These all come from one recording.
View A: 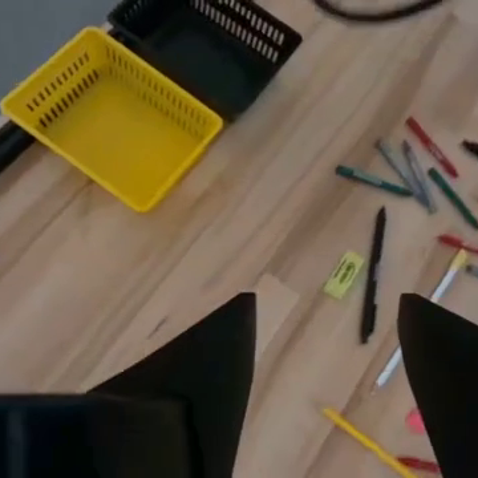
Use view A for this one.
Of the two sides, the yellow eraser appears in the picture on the right.
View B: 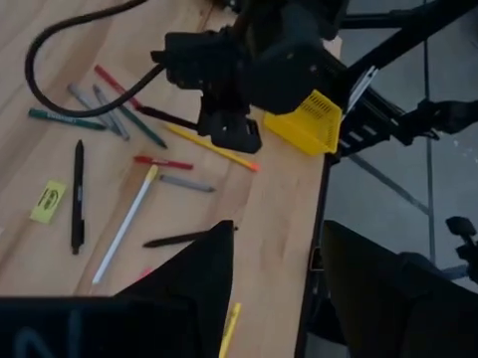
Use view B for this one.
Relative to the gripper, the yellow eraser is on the left.
